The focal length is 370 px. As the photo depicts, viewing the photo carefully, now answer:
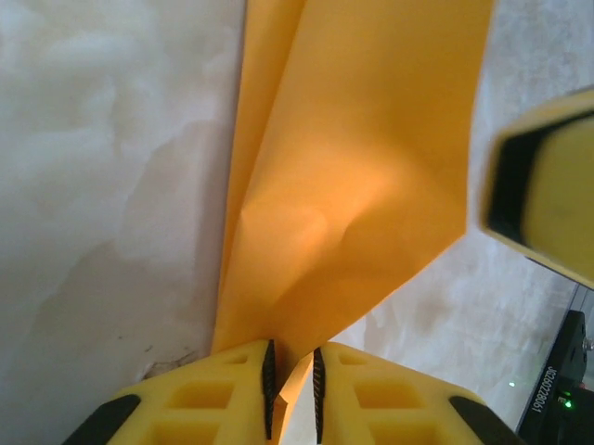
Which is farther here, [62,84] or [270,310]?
[270,310]

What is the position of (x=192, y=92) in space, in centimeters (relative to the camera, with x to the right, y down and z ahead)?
(-2.2, -2.9, 8.0)

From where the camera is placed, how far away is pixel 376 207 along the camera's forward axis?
95mm

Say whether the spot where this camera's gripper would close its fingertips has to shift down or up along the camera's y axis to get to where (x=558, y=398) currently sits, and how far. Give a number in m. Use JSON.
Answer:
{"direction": "down", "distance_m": 0.095}

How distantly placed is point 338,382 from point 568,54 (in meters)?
0.33

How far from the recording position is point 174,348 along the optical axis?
81mm

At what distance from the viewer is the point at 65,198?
2.57 inches

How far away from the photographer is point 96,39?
6.7cm

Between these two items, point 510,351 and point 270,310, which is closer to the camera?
point 270,310

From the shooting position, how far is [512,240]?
46mm

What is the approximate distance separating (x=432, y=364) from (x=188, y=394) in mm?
125

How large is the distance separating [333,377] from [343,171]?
4.8cm

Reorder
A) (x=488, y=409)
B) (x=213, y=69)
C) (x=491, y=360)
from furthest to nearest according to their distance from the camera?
1. (x=491, y=360)
2. (x=213, y=69)
3. (x=488, y=409)

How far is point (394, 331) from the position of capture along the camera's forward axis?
0.457 feet

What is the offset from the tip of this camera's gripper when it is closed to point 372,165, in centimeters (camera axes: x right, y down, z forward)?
(2.0, -5.0, 0.0)

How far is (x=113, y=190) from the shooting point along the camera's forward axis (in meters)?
0.07

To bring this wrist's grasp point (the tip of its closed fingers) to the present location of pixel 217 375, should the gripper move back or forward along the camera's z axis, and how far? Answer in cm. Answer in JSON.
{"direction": "back", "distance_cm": 2.2}

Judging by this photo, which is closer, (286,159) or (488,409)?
(488,409)

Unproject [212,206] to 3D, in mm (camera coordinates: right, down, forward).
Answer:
(-18, -5, 85)

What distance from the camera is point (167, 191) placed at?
78 mm

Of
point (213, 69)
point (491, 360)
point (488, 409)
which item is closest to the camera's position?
point (488, 409)

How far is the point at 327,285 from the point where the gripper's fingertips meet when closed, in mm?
21

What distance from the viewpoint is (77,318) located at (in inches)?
2.67

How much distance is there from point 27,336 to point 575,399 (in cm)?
34.6

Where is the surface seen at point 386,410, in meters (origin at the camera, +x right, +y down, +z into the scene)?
(0.016, 0.031, 0.061)

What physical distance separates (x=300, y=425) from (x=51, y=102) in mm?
103
